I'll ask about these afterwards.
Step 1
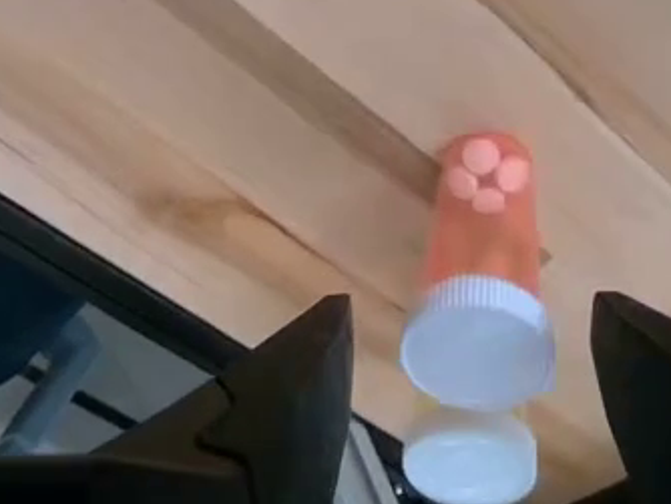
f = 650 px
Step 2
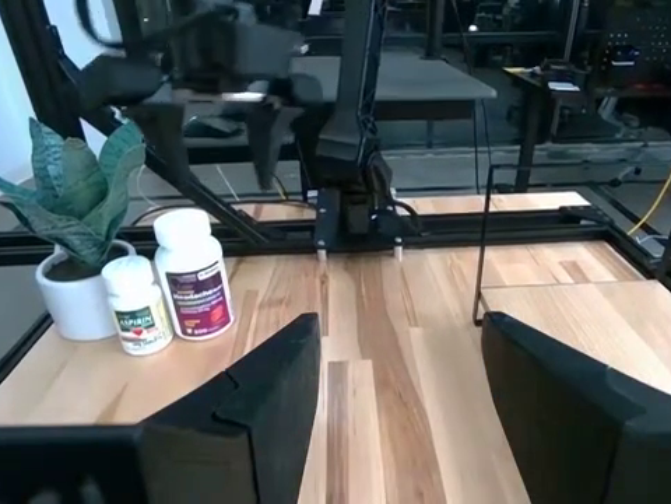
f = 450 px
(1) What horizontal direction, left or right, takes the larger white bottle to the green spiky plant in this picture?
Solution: Left
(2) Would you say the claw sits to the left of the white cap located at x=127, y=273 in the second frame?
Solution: Nope
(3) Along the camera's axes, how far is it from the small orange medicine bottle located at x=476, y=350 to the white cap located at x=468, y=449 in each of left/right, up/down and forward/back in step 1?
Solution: Left by 0 cm; down by 2 cm; forward by 1 cm
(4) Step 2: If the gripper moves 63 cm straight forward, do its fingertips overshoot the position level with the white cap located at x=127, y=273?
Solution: Yep
